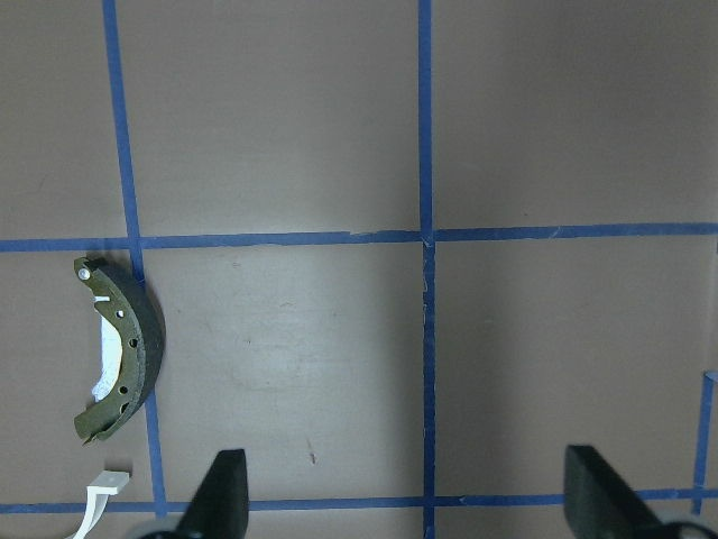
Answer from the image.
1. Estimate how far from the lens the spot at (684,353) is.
It's roughly 441 millimeters from the lens.
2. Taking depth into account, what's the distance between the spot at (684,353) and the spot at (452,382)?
Estimated: 198 millimeters.
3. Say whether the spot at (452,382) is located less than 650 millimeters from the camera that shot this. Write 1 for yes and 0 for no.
1
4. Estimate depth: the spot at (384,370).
Around 445 millimeters.
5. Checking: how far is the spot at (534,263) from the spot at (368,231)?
Close to 139 millimeters.
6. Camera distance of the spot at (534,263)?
The depth is 428 millimeters.
